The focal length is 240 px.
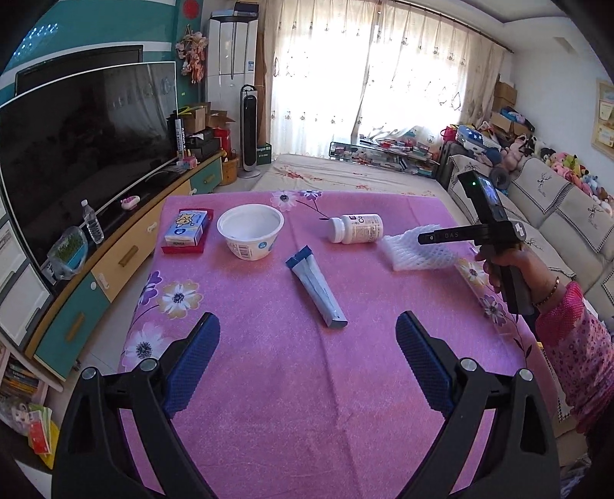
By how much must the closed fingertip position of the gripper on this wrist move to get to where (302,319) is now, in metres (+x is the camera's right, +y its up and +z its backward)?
(-0.003, -0.044, -0.140)

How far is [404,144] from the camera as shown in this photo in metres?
2.388

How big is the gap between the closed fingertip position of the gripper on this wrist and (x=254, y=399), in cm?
13.2

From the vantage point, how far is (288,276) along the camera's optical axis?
32.2 centimetres

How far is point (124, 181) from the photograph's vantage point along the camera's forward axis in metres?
1.178

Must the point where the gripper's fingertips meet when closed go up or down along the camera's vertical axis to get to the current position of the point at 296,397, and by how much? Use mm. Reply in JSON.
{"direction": "down", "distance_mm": 105}

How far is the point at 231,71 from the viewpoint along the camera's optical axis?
5.791 feet

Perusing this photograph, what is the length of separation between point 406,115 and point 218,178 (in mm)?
2243

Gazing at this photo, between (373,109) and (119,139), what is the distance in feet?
8.469

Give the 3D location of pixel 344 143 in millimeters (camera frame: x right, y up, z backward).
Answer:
(438, 1204, -2386)

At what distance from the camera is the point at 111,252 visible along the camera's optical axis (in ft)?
2.913

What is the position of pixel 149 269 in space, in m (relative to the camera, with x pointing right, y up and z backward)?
(-0.921, -0.098, -1.175)

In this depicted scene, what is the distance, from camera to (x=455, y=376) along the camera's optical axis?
0.062m

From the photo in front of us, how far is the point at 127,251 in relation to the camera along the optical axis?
3.301 feet

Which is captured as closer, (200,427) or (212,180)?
(200,427)

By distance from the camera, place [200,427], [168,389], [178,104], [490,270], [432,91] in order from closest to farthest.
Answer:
[168,389], [200,427], [490,270], [178,104], [432,91]

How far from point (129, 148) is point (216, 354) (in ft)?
5.353

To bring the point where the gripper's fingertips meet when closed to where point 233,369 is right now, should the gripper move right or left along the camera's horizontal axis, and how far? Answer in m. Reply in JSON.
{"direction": "left", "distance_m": 0.073}

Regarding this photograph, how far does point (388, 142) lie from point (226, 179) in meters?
1.858

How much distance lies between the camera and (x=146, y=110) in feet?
3.796

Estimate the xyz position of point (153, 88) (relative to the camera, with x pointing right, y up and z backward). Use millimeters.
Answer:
(-1089, 1187, -1120)

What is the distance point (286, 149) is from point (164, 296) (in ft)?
9.171

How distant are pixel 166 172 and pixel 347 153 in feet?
6.134

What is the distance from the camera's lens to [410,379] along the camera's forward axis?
0.214 m

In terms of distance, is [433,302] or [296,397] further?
[433,302]

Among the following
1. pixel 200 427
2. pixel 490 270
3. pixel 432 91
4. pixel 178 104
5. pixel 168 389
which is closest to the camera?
pixel 168 389

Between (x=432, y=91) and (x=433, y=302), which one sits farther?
(x=432, y=91)
